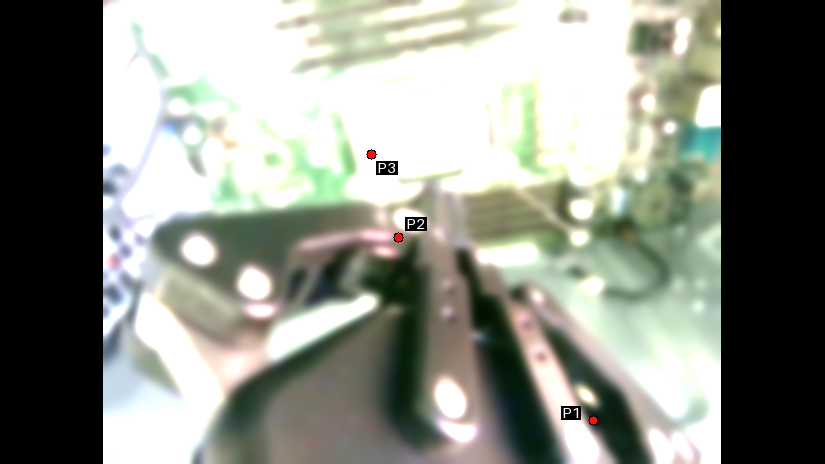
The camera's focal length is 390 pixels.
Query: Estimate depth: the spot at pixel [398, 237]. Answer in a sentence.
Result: In camera coordinates, the spot at pixel [398, 237] has a depth of 118 mm.
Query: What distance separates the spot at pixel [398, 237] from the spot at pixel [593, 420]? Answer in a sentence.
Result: The real-world distance between the spot at pixel [398, 237] and the spot at pixel [593, 420] is approximately 69 mm.
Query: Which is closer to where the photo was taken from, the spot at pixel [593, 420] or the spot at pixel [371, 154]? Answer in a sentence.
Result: When the spot at pixel [593, 420] and the spot at pixel [371, 154] are compared by distance to the camera, the closer is the spot at pixel [593, 420].
